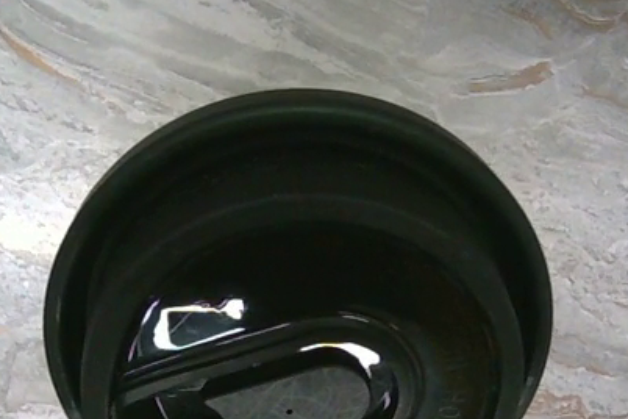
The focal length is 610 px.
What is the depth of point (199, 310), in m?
0.09
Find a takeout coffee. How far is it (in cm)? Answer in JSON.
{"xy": [297, 316], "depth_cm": 8.9}
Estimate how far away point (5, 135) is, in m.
0.18
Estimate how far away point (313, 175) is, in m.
0.09
